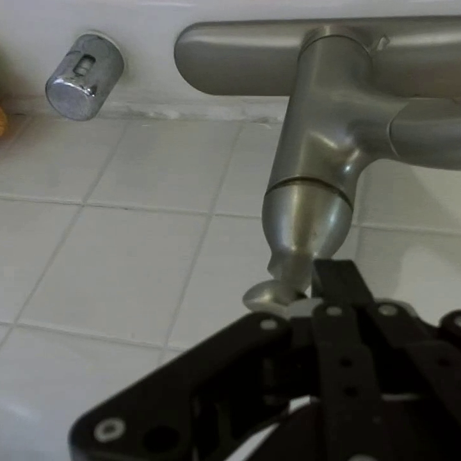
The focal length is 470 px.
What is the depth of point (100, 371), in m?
0.289
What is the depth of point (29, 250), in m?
0.357
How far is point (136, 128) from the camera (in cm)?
43.3
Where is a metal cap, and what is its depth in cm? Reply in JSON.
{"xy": [86, 77], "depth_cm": 36.1}
